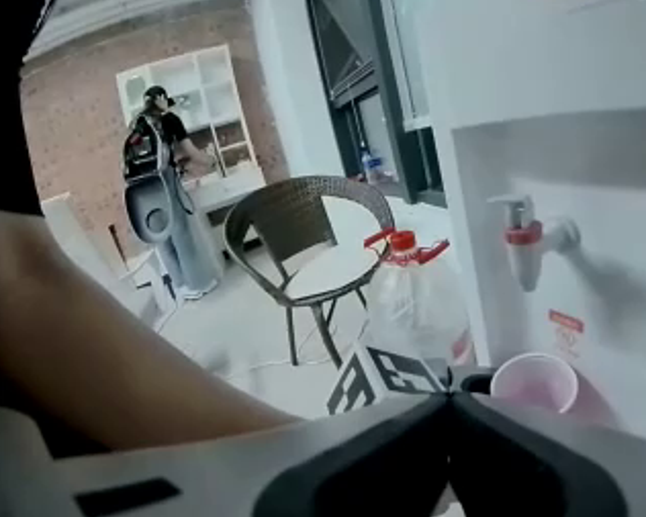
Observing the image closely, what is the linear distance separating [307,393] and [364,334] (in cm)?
34.3

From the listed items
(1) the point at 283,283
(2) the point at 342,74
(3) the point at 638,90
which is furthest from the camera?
(2) the point at 342,74

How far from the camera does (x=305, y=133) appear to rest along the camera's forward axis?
2.203m

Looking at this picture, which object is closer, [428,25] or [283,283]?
[428,25]

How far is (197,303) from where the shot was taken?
2494mm

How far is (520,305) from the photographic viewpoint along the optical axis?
23.4cm

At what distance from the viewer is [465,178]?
21.1 centimetres

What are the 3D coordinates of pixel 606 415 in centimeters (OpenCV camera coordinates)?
(22.2, 14.4, 17.1)

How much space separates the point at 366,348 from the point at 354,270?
28.15 inches

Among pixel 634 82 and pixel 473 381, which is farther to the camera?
pixel 473 381

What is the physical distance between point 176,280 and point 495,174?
270.7 cm

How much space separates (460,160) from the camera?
207mm

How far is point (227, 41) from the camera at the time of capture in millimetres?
2773

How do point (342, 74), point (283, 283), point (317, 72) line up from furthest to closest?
point (317, 72), point (342, 74), point (283, 283)

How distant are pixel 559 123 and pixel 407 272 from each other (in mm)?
553

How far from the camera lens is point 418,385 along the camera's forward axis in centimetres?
19.2

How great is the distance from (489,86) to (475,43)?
29 mm

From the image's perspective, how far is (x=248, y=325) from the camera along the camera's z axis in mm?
1816

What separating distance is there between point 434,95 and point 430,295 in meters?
0.521

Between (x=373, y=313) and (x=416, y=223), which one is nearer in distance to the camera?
(x=373, y=313)

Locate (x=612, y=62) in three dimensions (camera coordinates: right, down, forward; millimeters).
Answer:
(110, -84, 74)

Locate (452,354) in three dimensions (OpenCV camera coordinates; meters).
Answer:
(0.308, 0.248, 0.710)

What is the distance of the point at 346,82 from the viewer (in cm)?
177.2
